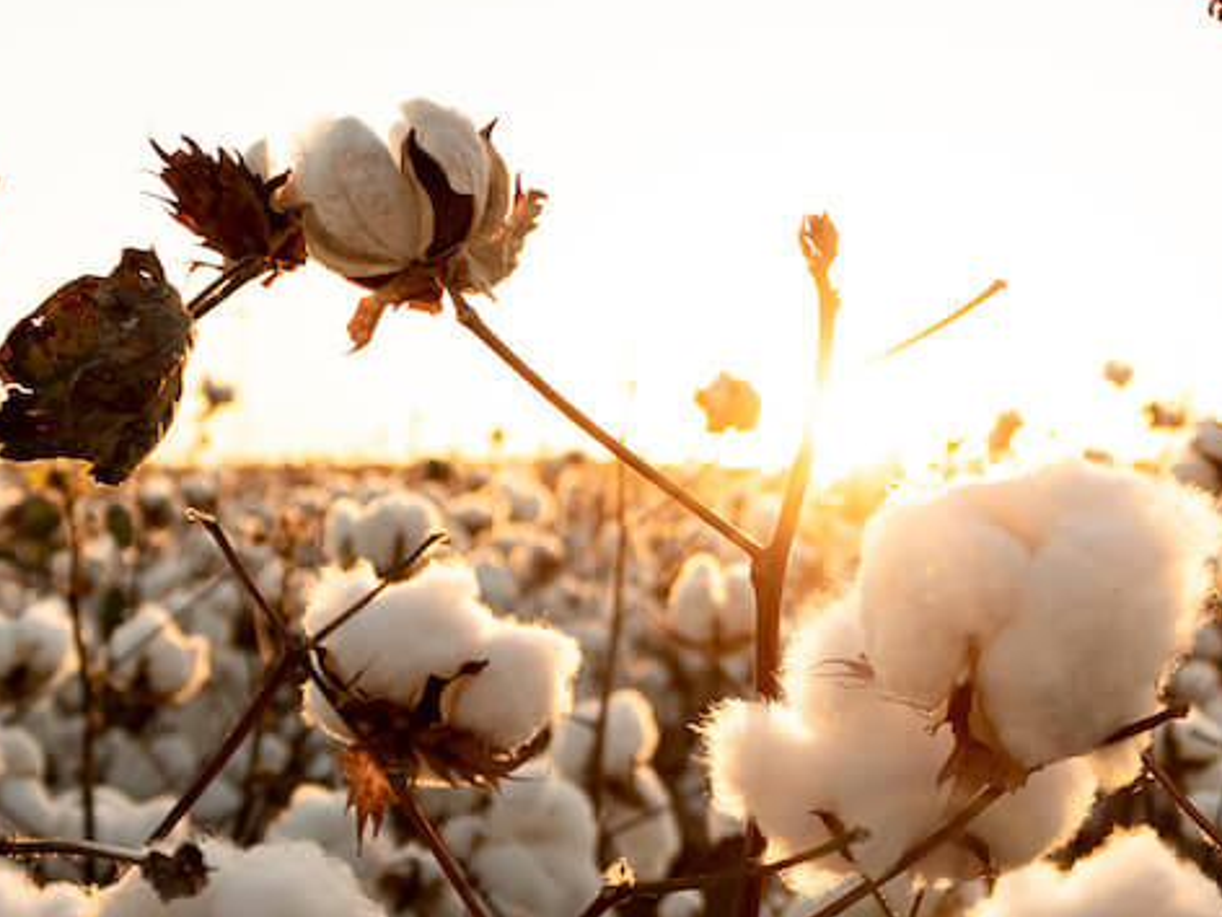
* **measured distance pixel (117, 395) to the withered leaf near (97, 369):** 0.007 m.
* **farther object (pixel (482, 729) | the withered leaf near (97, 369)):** Pixel (482, 729).
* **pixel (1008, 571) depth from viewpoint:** 0.432 m.
